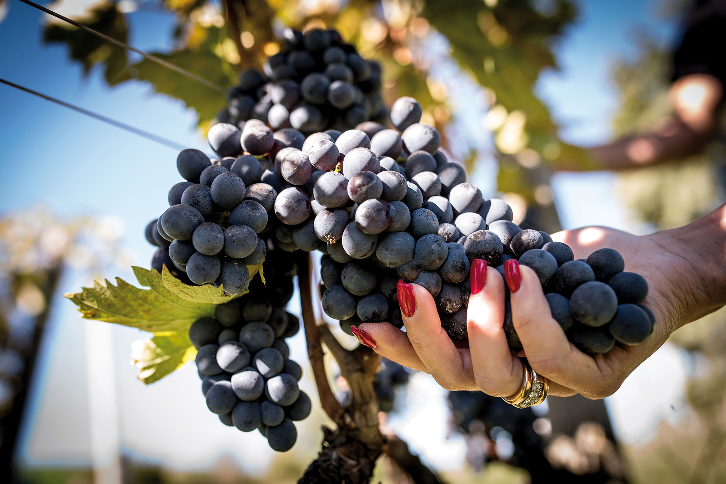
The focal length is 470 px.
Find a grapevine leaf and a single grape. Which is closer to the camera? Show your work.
Grapevine leaf: pixel (139, 304), depth ≈ 20.4 cm
Single grape: pixel (594, 304), depth ≈ 15.2 cm
Comparison: 15.2 < 20.4
Closer: single grape
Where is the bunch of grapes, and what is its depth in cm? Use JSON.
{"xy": [444, 237], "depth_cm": 18.4}
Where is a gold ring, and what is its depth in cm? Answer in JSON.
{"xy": [529, 389], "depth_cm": 17.5}
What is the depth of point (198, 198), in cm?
17.3
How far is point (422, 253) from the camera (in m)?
0.172
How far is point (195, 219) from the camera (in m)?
0.168
